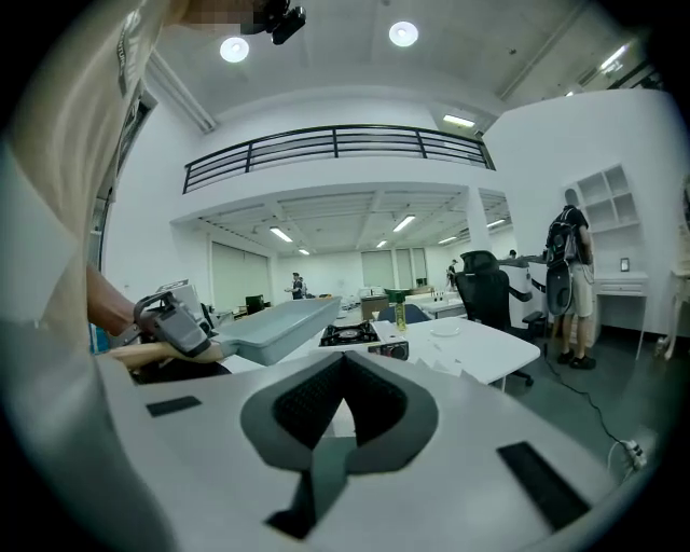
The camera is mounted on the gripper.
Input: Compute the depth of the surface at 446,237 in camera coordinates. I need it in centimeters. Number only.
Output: 484.0
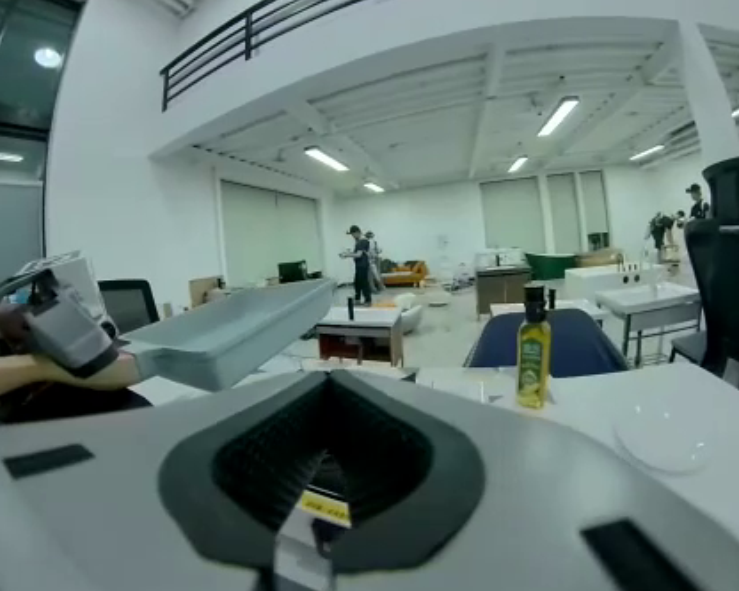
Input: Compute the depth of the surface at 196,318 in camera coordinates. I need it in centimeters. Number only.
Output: 30.7
